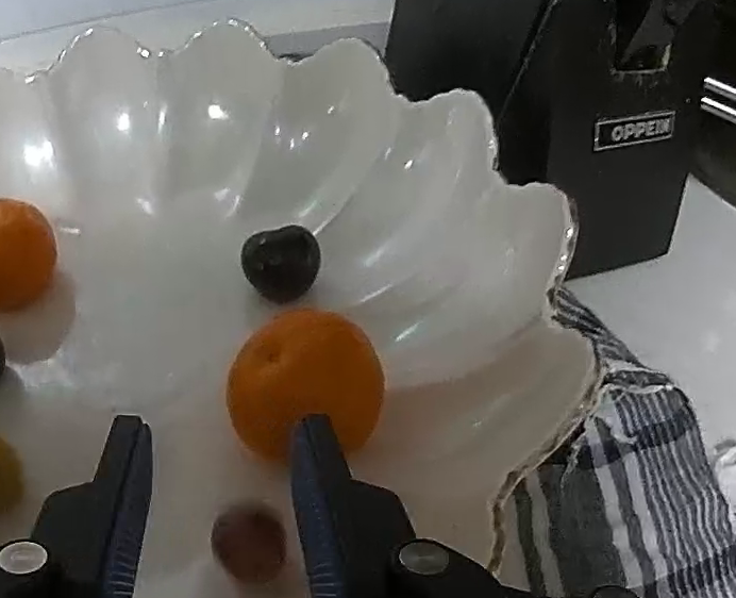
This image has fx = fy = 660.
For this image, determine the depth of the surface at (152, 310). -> 0.235 metres
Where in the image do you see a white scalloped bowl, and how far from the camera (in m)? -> (170, 121), 0.275 metres
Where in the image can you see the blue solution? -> The camera can't see the blue solution from here.
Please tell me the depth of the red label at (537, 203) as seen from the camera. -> I'd need a view that shows the red label, and this one doesn't.
